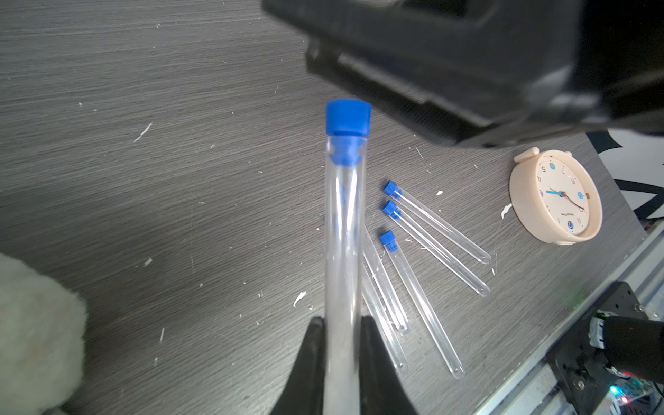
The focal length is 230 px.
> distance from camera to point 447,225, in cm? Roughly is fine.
29 cm.
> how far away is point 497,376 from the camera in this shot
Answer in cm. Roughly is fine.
26 cm.
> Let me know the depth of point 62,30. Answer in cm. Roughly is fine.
23 cm.
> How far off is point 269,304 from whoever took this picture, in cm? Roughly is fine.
21 cm.
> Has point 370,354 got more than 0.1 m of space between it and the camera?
No.
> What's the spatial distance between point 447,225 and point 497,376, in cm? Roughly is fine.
16 cm.
